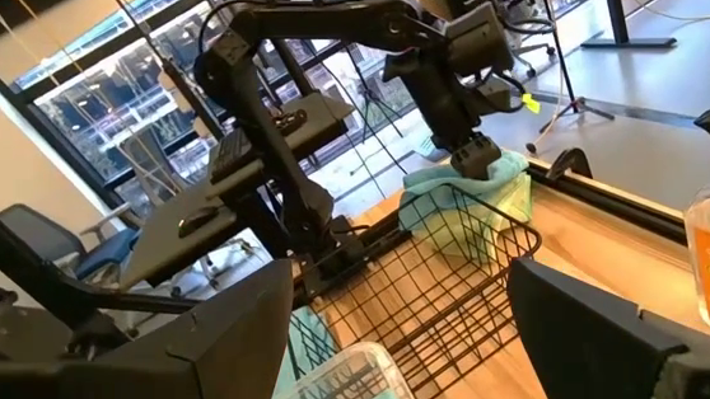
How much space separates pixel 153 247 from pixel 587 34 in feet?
11.89

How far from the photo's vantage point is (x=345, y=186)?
320.9cm

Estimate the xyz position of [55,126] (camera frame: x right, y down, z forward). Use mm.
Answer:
(-2268, -554, 3161)

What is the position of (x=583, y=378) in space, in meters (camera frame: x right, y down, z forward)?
(0.042, 0.033, 0.073)

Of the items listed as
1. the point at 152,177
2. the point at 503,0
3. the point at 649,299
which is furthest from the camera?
the point at 152,177

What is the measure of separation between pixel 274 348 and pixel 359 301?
0.57 metres

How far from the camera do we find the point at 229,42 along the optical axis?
0.53 m

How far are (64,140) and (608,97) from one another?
386.2cm

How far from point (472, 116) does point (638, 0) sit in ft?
12.99

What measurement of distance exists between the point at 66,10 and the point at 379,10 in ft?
11.14

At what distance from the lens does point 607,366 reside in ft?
0.22

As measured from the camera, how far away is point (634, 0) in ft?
11.26

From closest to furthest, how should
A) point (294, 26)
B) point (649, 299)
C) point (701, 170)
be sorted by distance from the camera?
point (649, 299), point (294, 26), point (701, 170)

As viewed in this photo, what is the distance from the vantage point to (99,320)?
2.086 ft

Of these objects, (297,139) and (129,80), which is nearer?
(297,139)

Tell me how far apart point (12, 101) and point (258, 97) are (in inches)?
134.54

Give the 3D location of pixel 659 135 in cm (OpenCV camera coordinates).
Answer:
(149.5, -31.5, 196.1)

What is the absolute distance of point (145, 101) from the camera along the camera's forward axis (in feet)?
10.70

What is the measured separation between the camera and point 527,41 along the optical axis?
11.600 feet

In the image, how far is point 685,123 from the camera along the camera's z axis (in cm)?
193.6

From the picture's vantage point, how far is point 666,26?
2824mm

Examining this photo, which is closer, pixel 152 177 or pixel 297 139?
pixel 297 139
